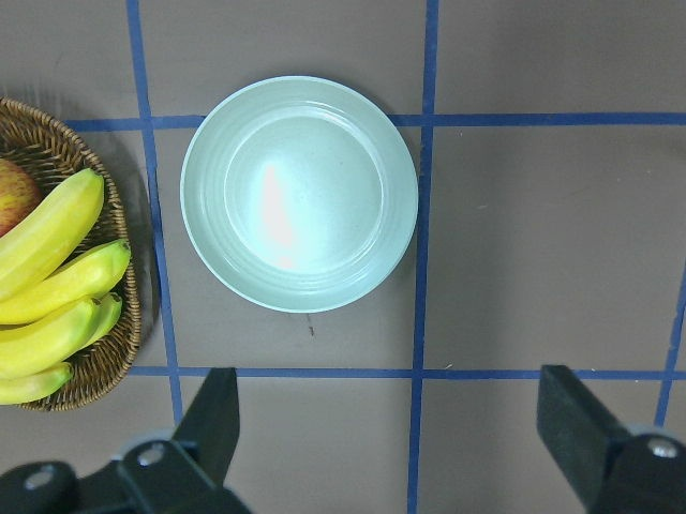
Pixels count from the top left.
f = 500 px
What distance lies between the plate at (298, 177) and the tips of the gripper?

approximately 0.297 metres

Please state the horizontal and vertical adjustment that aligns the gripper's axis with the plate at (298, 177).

0.064 metres to the left, 0.048 metres up

